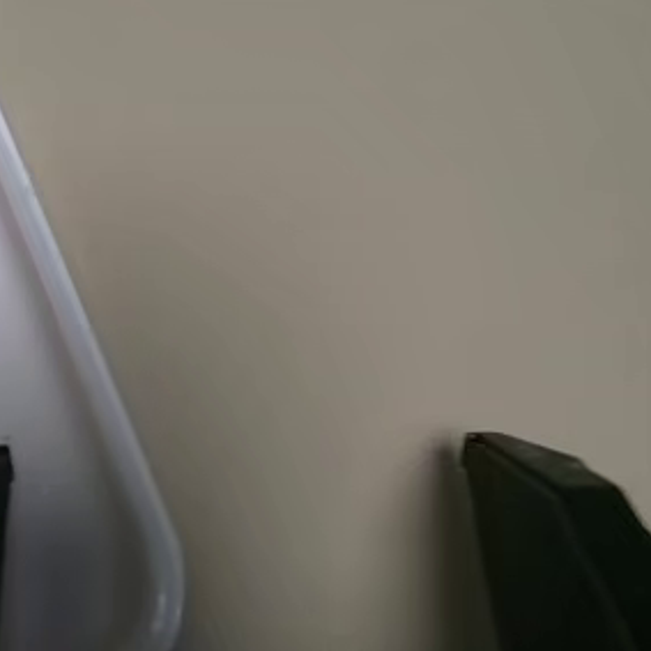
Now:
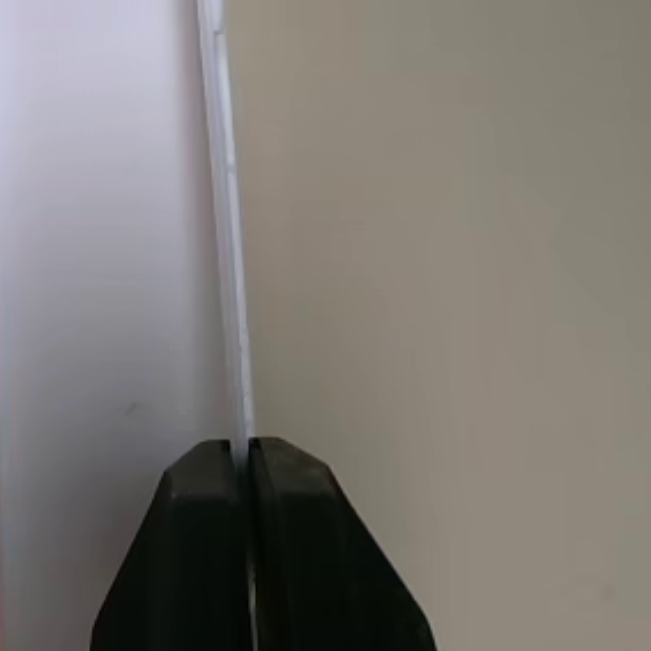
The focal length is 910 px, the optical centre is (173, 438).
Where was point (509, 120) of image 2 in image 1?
out of view
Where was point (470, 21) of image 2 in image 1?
out of view
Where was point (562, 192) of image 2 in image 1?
out of view
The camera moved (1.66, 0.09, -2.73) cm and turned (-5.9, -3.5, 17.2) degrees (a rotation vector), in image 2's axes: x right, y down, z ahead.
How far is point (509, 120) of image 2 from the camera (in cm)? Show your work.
Match in image 1: out of view, so can't triangulate
Estimated depth ≈ 15.0 cm
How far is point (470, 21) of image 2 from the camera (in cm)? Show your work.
Match in image 1: out of view, so can't triangulate
Estimated depth ≈ 15.3 cm
